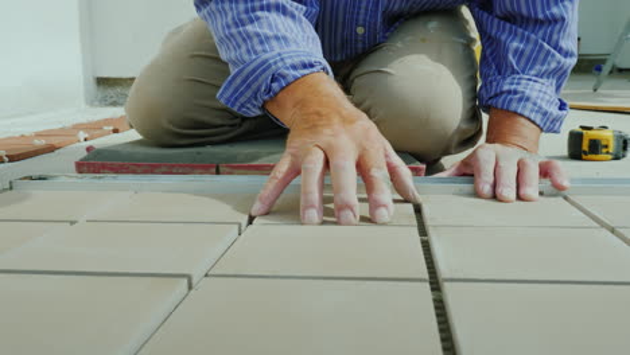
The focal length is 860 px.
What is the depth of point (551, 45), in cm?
122.3
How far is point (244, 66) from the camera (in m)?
1.119
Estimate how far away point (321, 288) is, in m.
0.785
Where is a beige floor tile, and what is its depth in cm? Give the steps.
Location: (327, 252)
Edge pixels: (222, 257), (422, 252)
Apparent size = sqrt((422 - 222)**2 + (257 - 252)**2) = 200 px
True size ~ 20.0 cm
Distance = focal length * true size / apparent size = 860 * 20.0 / 200 = 86.0 cm
